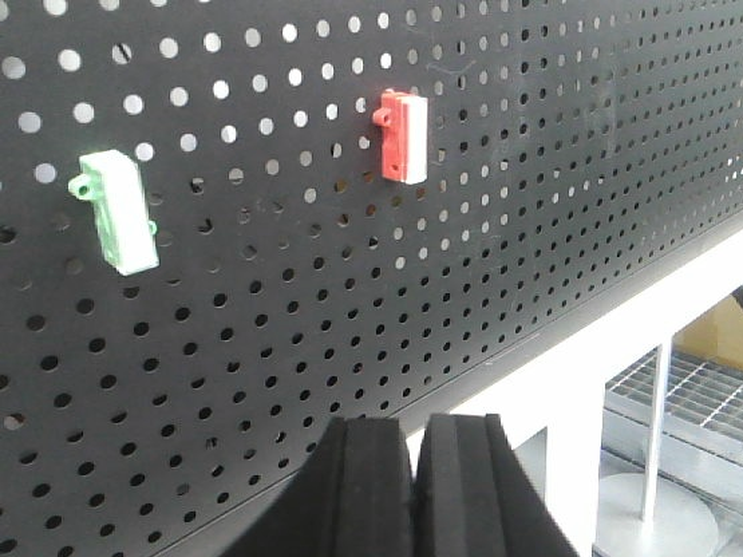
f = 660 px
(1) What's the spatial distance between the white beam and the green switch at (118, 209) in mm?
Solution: 455 mm
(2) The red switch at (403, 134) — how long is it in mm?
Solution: 38 mm
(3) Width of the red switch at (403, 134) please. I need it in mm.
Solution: 20 mm
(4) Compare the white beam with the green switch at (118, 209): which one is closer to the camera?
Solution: the green switch
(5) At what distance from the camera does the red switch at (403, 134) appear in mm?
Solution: 285 mm
